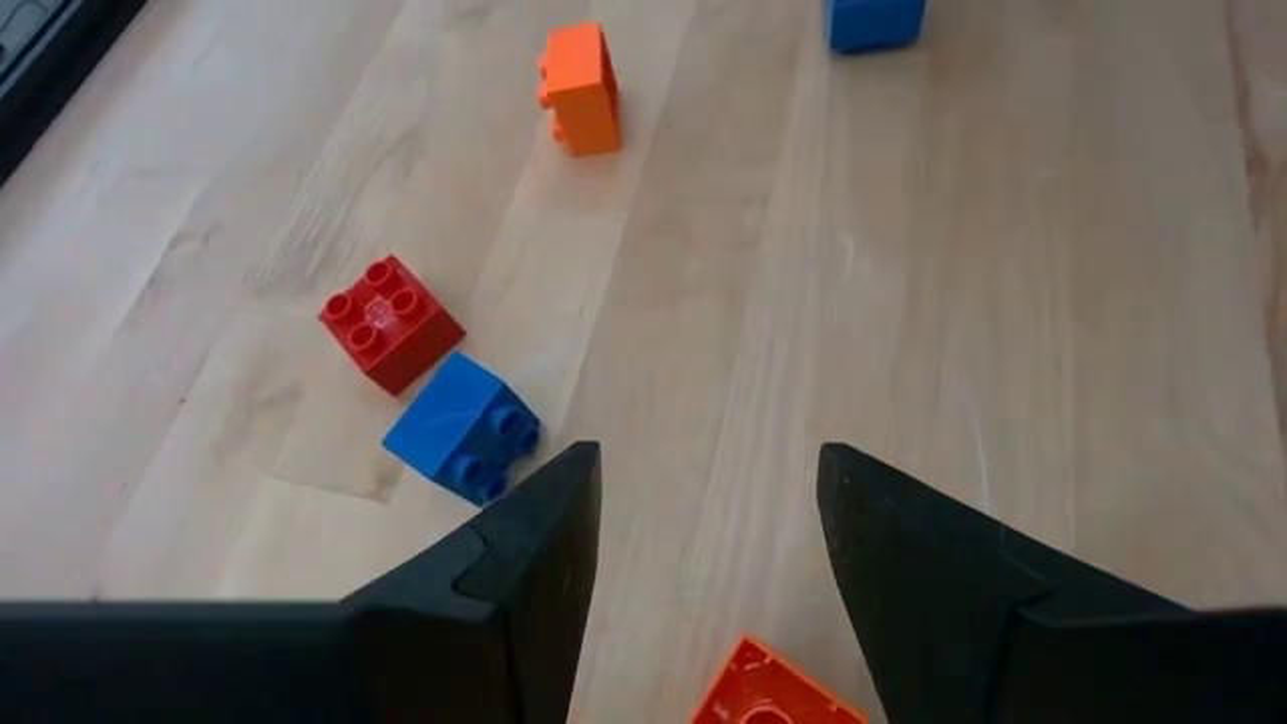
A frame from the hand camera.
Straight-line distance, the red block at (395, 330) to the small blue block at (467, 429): 5 centimetres.
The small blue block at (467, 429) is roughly 3 centimetres across.
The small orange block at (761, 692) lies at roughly 14 centimetres from the camera.
